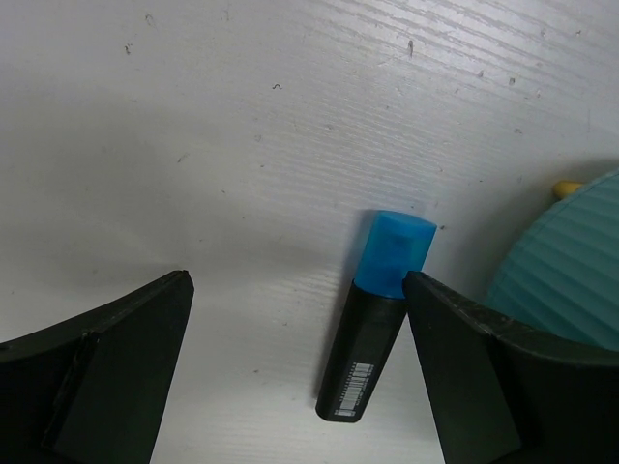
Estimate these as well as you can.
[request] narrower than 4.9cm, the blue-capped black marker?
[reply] yes
